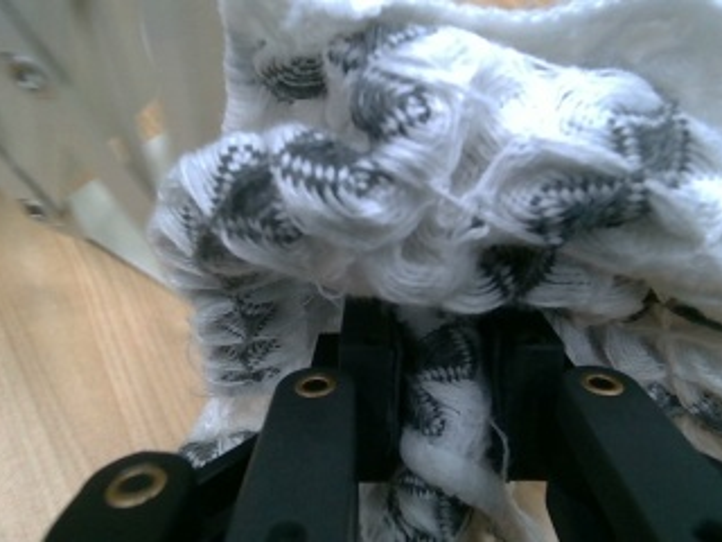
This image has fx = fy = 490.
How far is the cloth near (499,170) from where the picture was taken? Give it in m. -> Somewhere near 0.060 metres.
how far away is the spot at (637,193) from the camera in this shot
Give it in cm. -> That's 5.9 centimetres.
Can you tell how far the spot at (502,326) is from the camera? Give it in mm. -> I'd estimate 77 millimetres.
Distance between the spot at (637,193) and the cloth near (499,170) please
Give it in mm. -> I'd say 18 millimetres.
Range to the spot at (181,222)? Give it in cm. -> Estimated at 7.3 centimetres.
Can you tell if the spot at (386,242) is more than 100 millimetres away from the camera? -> No
